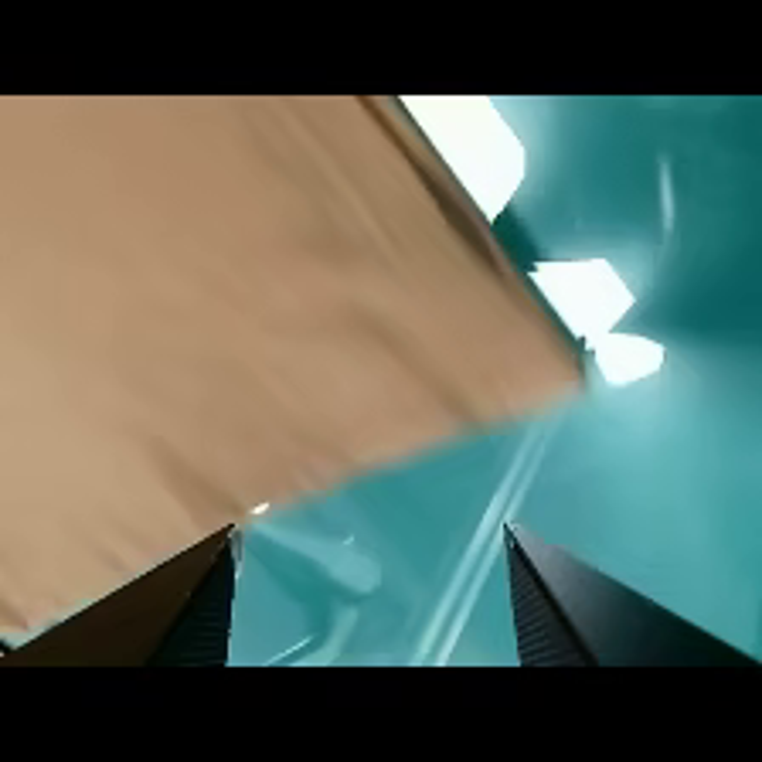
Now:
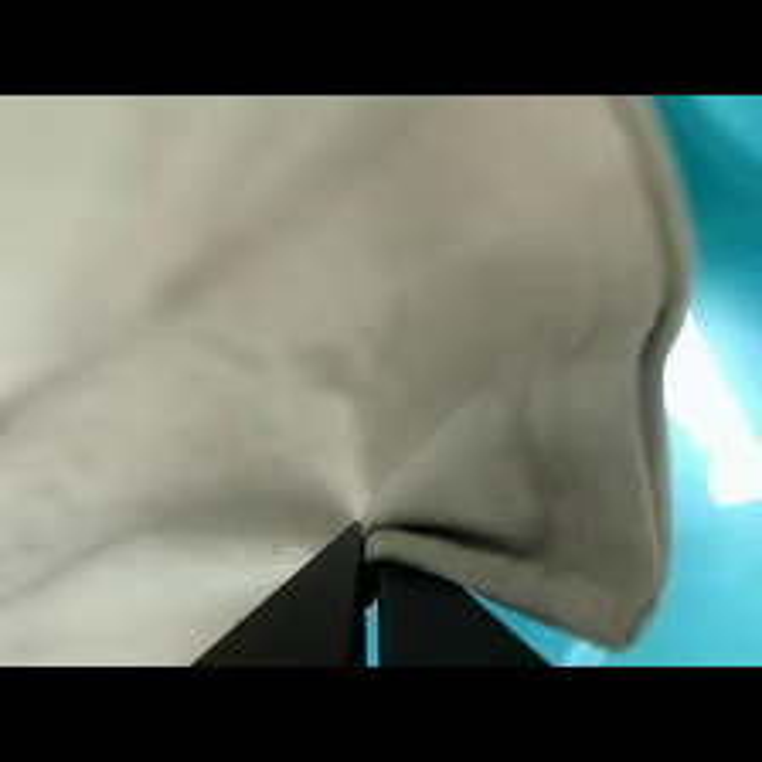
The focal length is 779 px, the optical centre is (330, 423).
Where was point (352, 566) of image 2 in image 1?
on the gripper
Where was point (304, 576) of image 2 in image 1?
on the gripper
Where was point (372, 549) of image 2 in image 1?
on the gripper
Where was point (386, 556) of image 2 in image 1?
on the gripper
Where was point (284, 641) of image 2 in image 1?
on the gripper
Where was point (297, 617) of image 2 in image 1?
on the gripper
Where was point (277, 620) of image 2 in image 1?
on the gripper
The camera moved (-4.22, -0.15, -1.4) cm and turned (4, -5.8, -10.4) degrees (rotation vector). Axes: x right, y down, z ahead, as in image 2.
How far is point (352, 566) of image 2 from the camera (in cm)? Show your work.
Same point in image 1: it moves with the camera, so can't triangulate
Depth by eye ≈ 14.0 cm
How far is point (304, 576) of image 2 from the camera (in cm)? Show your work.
Same point in image 1: it moves with the camera, so can't triangulate
Depth by eye ≈ 13.5 cm
